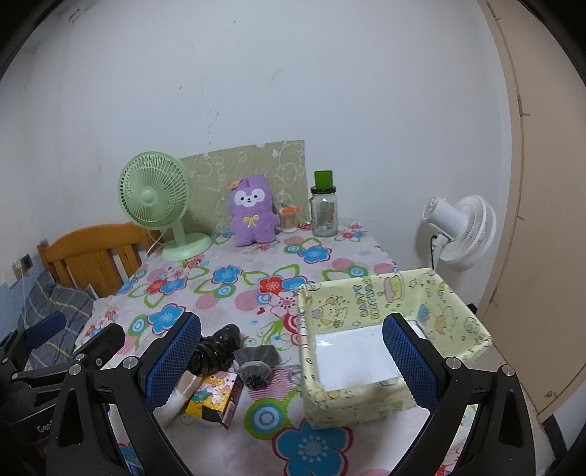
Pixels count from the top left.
If you cropped inward from the left edge of this photo, which would be cut off first, the white floor fan at x=467, y=227 or the purple plush toy?
(1) the white floor fan
(2) the purple plush toy
(2)
Going left to right through the image, is the white floor fan at x=467, y=227 the first of the green fan at x=153, y=187 and the white floor fan at x=467, y=227 you would count?
(1) no
(2) yes
(1)
To line the purple plush toy up horizontally with the green fan at x=153, y=187 in the image, which way should it slide, right or left?
(1) left
(2) right
(1)
